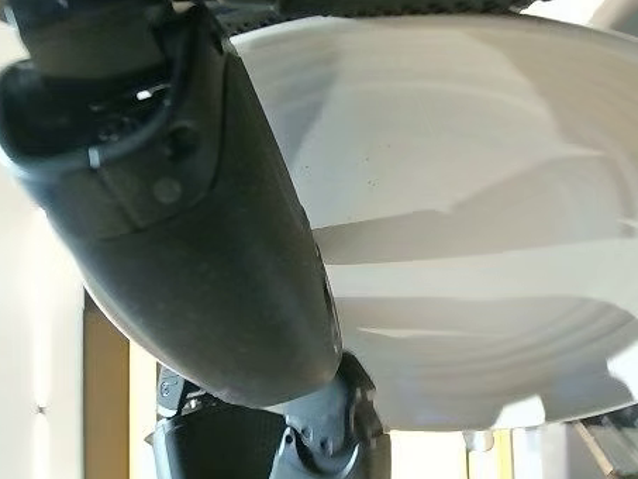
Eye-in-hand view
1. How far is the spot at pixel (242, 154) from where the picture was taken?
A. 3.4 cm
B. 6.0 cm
B. 6.0 cm
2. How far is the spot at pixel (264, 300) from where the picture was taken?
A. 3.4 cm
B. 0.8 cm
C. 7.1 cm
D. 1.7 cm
C. 7.1 cm
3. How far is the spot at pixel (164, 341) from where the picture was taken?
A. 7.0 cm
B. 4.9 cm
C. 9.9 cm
A. 7.0 cm
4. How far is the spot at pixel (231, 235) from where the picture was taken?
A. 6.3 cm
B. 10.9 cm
A. 6.3 cm
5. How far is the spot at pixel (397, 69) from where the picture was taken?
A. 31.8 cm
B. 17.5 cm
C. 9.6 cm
C. 9.6 cm
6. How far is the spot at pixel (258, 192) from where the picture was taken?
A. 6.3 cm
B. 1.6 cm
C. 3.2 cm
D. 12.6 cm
A. 6.3 cm
